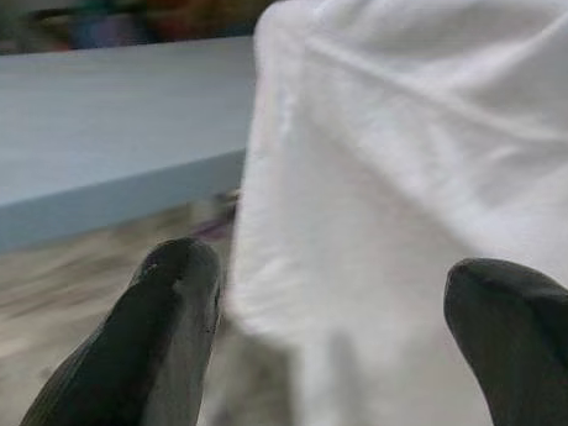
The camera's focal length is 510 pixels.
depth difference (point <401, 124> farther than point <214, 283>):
5 in
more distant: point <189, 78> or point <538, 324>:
point <189, 78>
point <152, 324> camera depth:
3 in
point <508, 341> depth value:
3 in
